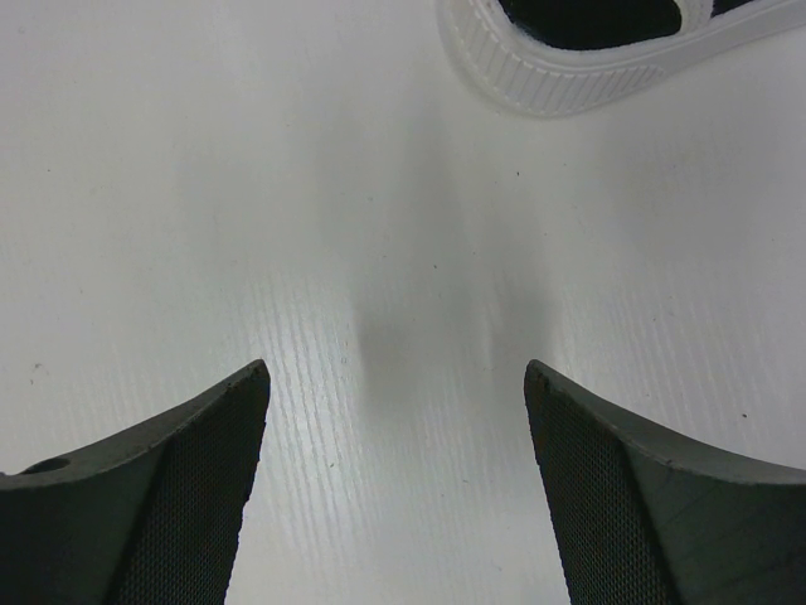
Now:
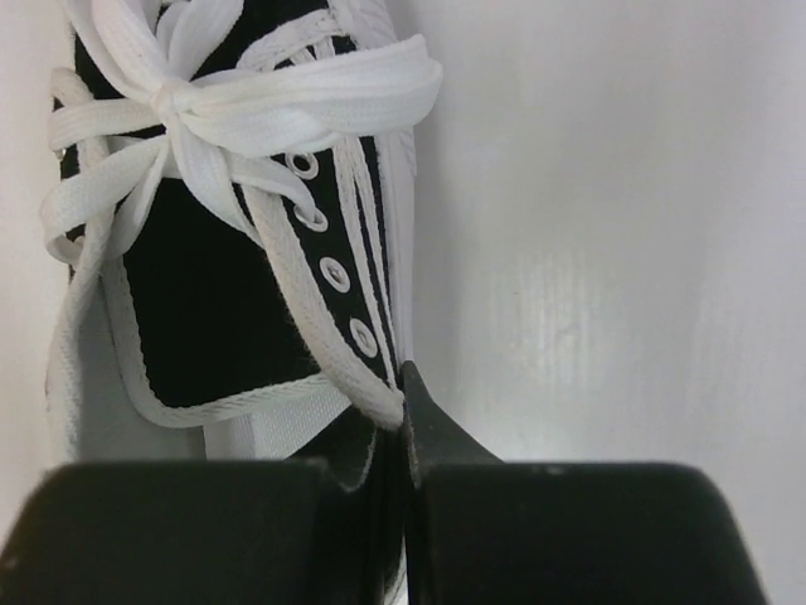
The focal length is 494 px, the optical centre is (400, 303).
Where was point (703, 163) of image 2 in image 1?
[144, 35]
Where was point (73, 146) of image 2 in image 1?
out of view
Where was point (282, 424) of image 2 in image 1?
out of view
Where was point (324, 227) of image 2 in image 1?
out of view
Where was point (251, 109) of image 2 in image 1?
out of view
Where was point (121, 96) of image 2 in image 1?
out of view
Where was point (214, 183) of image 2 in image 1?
out of view
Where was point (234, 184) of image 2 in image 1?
out of view
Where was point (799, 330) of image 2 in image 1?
[251, 146]
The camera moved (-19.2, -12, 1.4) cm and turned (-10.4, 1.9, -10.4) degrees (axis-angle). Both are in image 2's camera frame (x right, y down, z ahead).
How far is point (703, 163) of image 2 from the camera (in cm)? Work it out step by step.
Same point in image 1: (144, 35)
Lens distortion: small
Corrected for the turn = (144, 35) rotated by (10.4, -1.9, 10.4) degrees = (155, -155)
Shift in x = 155 − 703 = -548 px
Pixels from centre = 155 − 400 = -245 px
Depth = (focal length × move right − pixels from centre × move ahead) / shift = (494 × (-19.2) − (-245) × 1.4) / (-548) = (-9484.8 − (-343)) / (-548) = -9141.8 / (-548) = 16.7 cm
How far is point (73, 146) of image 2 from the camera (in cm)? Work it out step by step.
Same point in image 1: out of view, so can't triangulate
Estimated depth ≈ 13.4 cm
